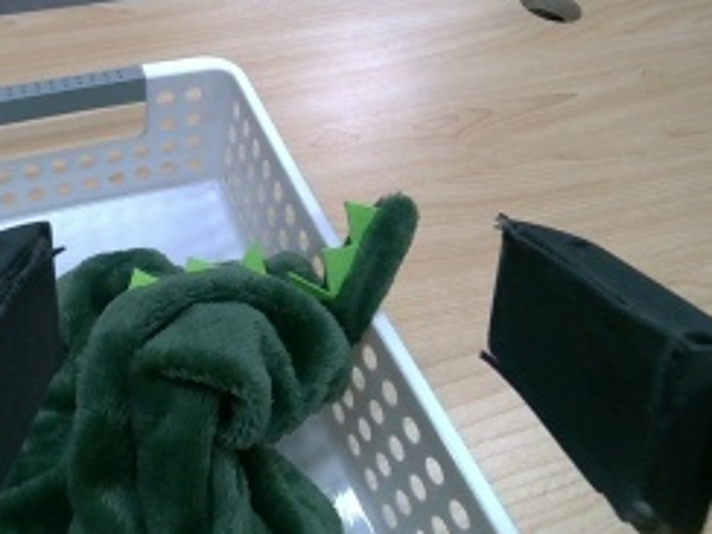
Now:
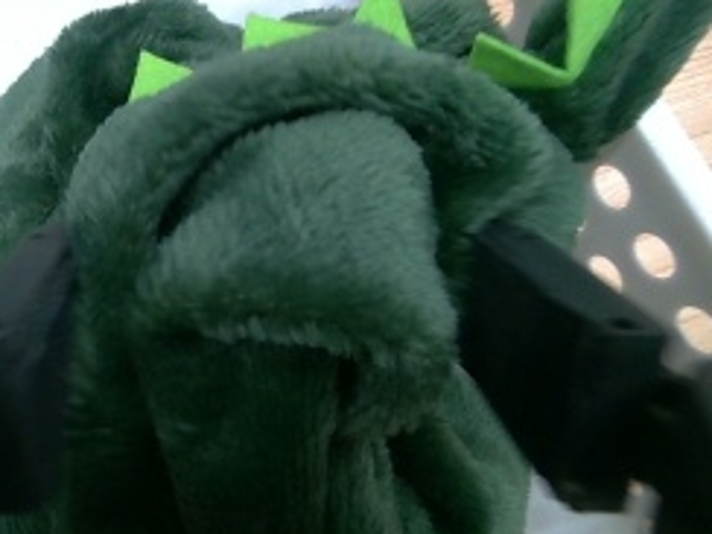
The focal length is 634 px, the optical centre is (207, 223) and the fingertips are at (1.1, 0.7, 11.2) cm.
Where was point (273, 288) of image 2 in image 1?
[192, 356]
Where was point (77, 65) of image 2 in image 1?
[89, 280]
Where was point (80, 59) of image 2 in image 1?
[91, 277]
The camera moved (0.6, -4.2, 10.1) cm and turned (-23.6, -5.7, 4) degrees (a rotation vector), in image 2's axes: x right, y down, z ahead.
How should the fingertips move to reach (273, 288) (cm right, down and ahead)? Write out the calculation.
In image 1: (192, 356)
Lens distortion: small
Without the rotation = (192, 356) rotated by (23.6, 5.7, -4) degrees = (256, 90)
Shift in y = 90 - 288 = -198 px
Pixels from centre = 90 - 223 = -133 px
Depth = (focal length * move down - pixels from centre * move ahead) / shift = (634 * (-4.2) - (-133) * 10.1) / (-198) = (-2662.8 - (-1343.3)) / (-198) = -1319.5 / (-198) = 6.7 cm
Right of the camera = (x - centre x) * depth / focal length = (273 - 207) * 6.7 / 634 = 0.7 cm
Down from the camera = (y - centre y) * depth / focal length = (288 - 223) * 6.7 / 634 = 0.7 cm
From the fingertips = (right, down, depth) - fingertips = (0.7, 0.7, 6.7) - (1.1, 0.7, 11.2) = (-0.4, 0.0, -4.5) cm
Would the fingertips close on that exact spot? maybe
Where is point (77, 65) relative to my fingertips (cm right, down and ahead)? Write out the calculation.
In image 1: (89, 280)
Lens distortion: small
Without the rotation = (89, 280) rotated by (23.6, 5.7, -4) degrees = (145, 19)
Shift in x = 145 - 77 = 68 px
Pixels from centre = 145 - 207 = -62 px
Depth = (focal length * move right - pixels from centre * move ahead) / shift = (634 * 0.6 - (-62) * 10.1) / 68 = (380.4 - (-626.2)) / 68 = 1006.6 / 68 = 14.8 cm
Right of the camera = (x - centre x) * depth / focal length = (77 - 207) * 14.8 / 634 = -3.0 cm
Down from the camera = (y - centre y) * depth / focal length = (65 - 223) * 14.8 / 634 = -3.7 cm
From the fingertips = (right, down, depth) - fingertips = (-3.0, -3.7, 14.8) - (1.1, 0.7, 11.2) = (-4.1, -4.4, 3.6) cm
Would the fingertips close on that exact spot? no
